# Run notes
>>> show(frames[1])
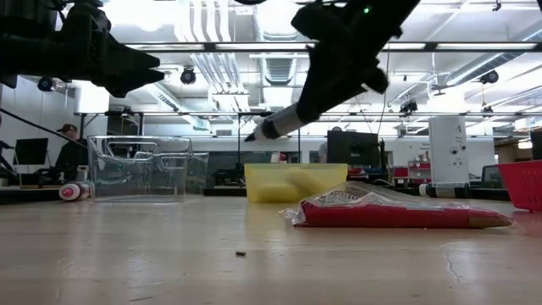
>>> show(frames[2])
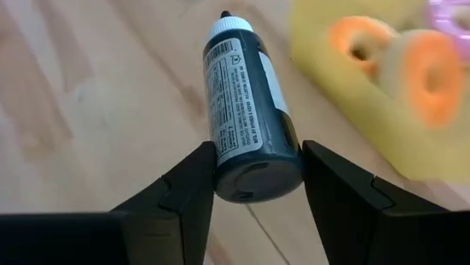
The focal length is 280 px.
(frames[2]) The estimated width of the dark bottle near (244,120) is 3.3 centimeters.
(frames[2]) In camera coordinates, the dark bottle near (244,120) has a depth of 10.4 centimeters.
